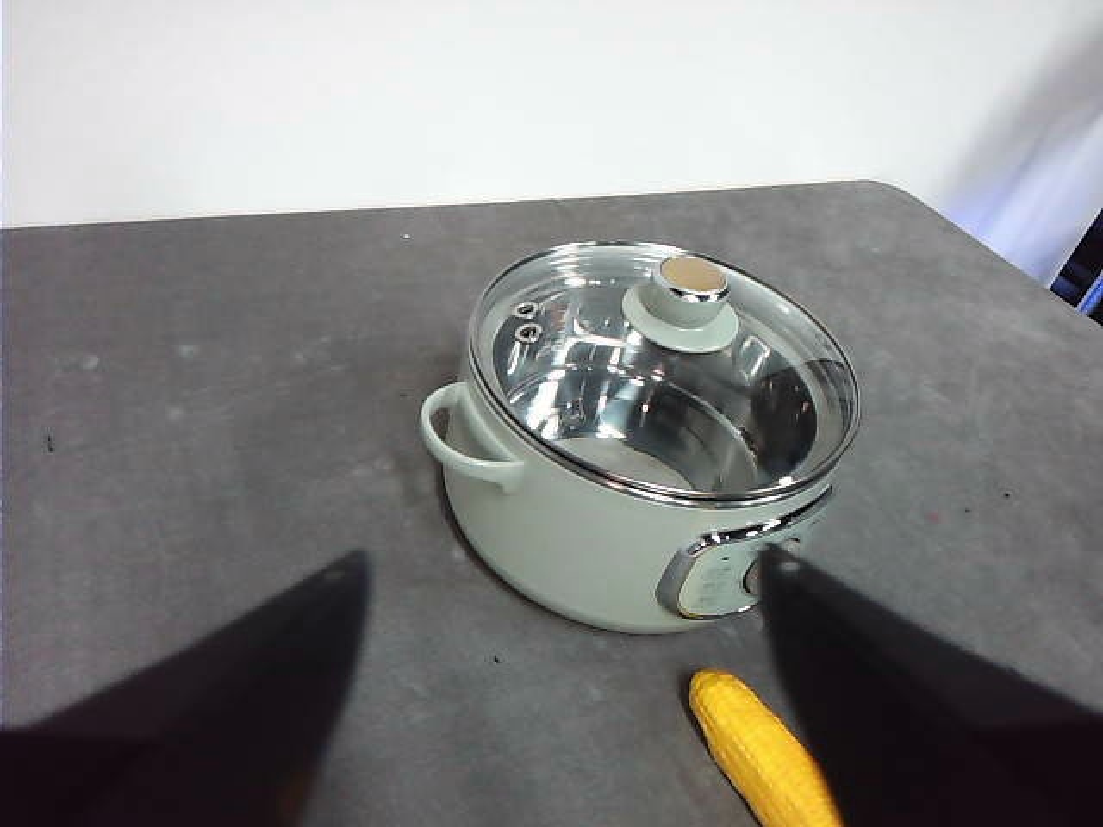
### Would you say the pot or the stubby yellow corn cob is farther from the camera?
The pot, I'd say.

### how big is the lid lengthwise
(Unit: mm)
My estimate is 232 millimeters.

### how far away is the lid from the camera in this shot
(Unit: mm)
Maybe 558 millimeters.

